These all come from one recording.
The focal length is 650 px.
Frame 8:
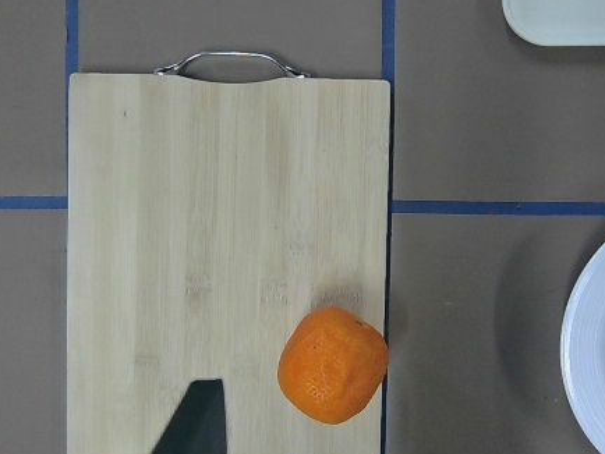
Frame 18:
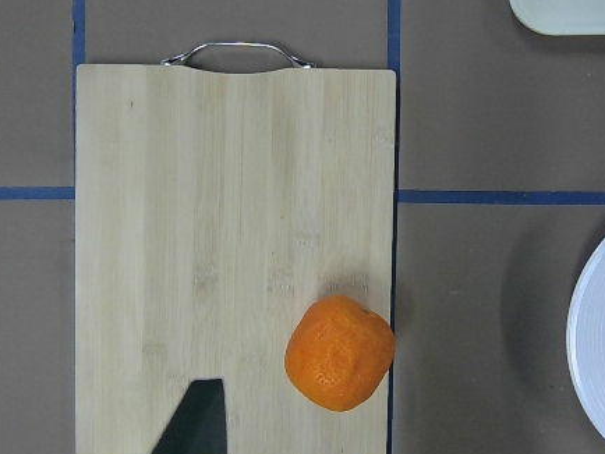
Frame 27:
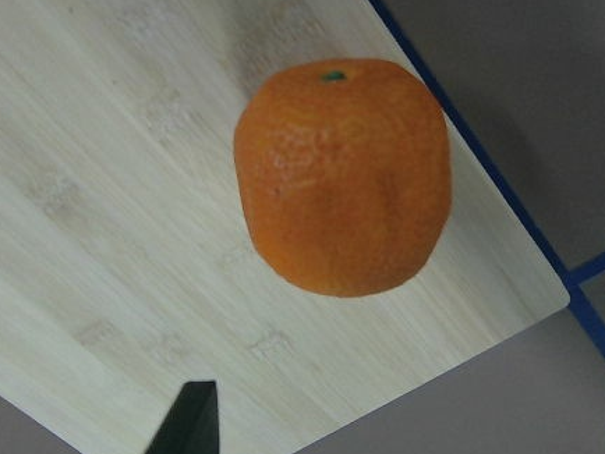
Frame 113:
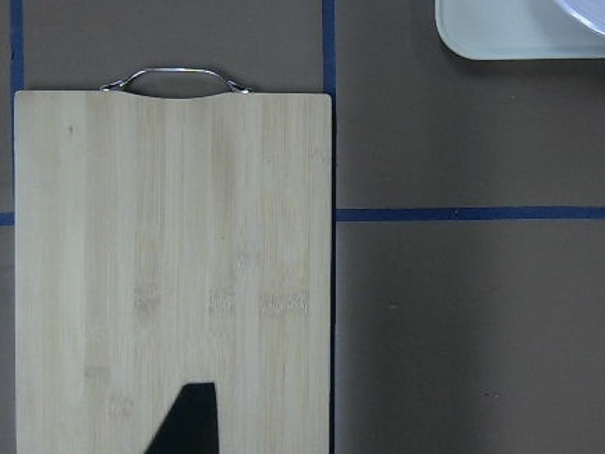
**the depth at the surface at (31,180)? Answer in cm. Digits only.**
50.8

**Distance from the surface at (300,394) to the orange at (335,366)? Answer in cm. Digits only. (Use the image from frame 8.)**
3.1

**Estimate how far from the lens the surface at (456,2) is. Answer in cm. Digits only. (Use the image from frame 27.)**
22.5

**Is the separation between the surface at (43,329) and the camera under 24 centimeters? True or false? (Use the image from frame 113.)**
False

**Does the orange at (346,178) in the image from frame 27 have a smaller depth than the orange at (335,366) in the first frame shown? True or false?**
True

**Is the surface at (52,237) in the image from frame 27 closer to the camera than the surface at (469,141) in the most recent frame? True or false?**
True

